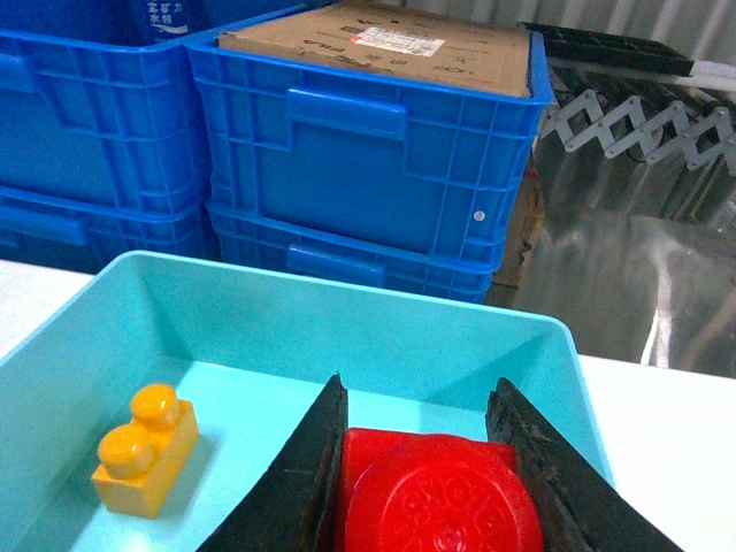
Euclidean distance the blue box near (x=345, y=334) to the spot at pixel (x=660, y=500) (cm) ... 25.2
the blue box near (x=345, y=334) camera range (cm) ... 33.7
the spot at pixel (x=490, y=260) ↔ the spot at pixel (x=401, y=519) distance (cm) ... 39.8
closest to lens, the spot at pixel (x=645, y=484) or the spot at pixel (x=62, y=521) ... spot at pixel (x=62, y=521)
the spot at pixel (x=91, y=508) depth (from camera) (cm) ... 27.5
